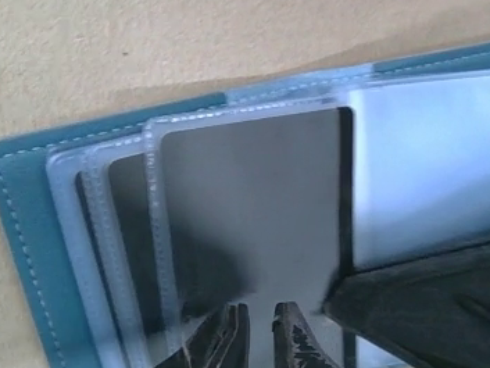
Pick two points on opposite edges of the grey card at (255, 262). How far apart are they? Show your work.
Real size ≈ 5.4 cm
Endpoints: (160, 270), (348, 255)
Size in the image = √((348 - 160)² + (270 - 255)²) = 189 px
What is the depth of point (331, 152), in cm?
16.3
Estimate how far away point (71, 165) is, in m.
0.138
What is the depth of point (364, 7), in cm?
16.4
